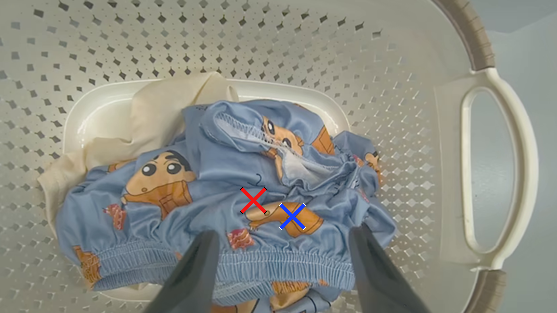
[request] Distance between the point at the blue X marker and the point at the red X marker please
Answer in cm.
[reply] 2.1cm.
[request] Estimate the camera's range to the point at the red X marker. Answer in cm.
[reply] 16.8cm.
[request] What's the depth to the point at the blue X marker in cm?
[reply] 16.9cm.
